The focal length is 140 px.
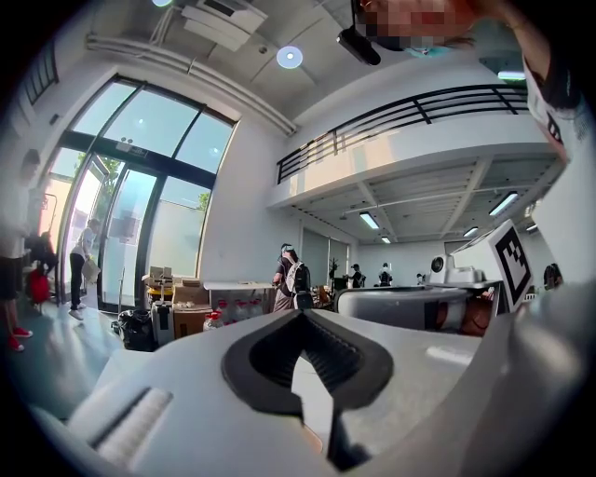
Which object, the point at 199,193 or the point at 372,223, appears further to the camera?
the point at 372,223

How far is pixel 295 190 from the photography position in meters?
2.367

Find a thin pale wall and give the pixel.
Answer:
(312,396)

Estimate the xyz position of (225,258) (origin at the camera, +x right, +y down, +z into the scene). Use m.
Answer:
(-1.286, 0.316, 2.272)

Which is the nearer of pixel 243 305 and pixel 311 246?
pixel 243 305

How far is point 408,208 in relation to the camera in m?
2.737

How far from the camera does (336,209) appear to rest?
332.7 cm

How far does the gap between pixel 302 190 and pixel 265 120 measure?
2.502 metres

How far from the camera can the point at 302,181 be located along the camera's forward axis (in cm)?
228.2

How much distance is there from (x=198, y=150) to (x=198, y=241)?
1.819 metres

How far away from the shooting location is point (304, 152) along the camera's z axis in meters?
2.769

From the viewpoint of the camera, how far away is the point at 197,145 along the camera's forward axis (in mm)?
2119

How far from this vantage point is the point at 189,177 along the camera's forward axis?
2029 mm

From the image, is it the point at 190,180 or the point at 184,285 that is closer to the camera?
the point at 184,285

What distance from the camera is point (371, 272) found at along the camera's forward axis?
5.337 m

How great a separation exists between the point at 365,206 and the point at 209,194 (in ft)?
10.717

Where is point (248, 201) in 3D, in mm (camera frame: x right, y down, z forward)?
(-1028, -774, 2657)

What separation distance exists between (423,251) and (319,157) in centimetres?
491.2
